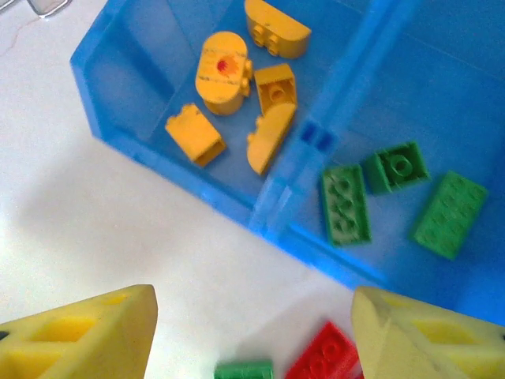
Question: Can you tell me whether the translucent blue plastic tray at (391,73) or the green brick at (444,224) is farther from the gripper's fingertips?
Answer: The translucent blue plastic tray

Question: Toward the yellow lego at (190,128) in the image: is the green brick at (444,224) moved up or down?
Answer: Up

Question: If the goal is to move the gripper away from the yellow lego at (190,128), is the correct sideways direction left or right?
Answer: Right

